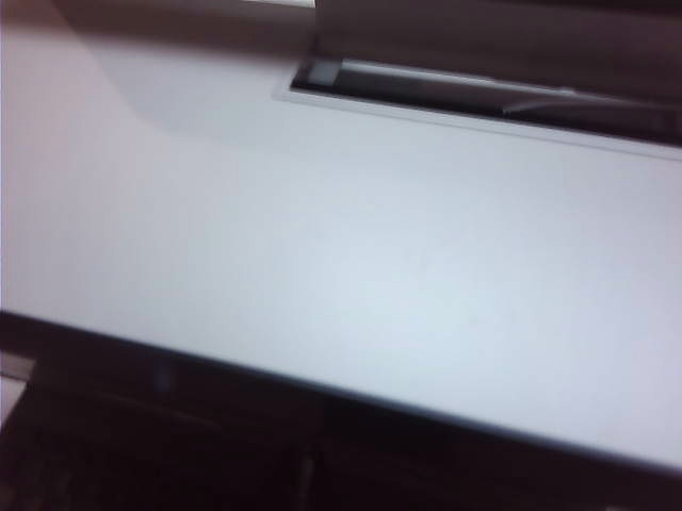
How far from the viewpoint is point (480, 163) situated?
0.416 meters

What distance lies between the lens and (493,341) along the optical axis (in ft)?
1.081

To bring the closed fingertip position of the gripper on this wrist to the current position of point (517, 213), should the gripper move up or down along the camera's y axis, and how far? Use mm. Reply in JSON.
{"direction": "up", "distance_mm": 69}

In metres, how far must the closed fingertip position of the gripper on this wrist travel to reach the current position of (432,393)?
0.234

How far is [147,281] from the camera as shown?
15.17 inches

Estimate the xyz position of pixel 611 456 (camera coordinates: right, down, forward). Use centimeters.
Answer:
(15.3, 11.7, 28.1)

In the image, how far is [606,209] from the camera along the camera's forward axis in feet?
1.241

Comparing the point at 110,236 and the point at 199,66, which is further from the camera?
the point at 199,66

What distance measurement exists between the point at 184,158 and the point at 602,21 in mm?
396

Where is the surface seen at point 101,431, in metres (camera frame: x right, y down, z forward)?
(-0.153, 0.111, 0.304)

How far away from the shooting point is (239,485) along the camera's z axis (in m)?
0.279

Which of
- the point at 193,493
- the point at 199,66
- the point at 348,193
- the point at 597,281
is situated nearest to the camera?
the point at 193,493

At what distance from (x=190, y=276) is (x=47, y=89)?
0.322 metres

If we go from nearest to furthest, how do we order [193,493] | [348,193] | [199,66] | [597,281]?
[193,493]
[597,281]
[348,193]
[199,66]

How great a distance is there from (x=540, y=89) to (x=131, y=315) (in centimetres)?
40.8

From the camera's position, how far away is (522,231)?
1.229 ft

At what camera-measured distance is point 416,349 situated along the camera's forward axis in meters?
0.332

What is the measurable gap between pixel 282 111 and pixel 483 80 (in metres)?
0.197

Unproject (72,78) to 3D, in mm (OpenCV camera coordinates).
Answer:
(-305, -196, 541)

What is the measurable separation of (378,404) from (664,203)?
0.270 m

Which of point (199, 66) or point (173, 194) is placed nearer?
point (173, 194)

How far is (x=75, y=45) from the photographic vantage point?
57.4 centimetres

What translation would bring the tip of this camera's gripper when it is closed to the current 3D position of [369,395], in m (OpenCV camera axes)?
(0.023, 0.055, 0.219)

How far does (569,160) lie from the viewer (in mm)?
408

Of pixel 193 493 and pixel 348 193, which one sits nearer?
pixel 193 493

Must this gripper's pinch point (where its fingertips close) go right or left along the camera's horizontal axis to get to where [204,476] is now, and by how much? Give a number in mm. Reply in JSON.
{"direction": "left", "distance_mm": 74}

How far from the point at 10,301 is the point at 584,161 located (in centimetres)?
48.1
